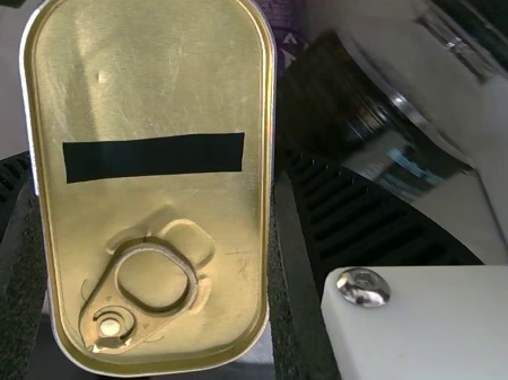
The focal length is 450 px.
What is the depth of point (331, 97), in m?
0.158
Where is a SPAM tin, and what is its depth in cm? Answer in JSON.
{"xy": [159, 82], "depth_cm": 9.9}
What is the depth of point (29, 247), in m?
0.092
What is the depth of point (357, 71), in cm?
15.3
